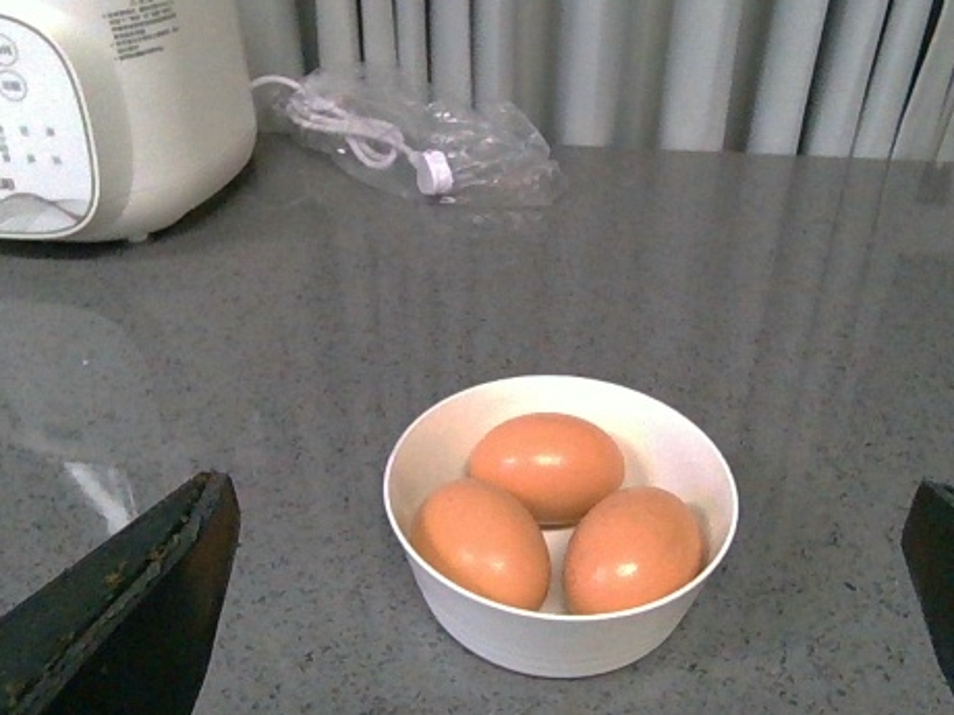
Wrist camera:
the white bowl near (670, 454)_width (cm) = 11
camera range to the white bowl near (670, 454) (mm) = 309
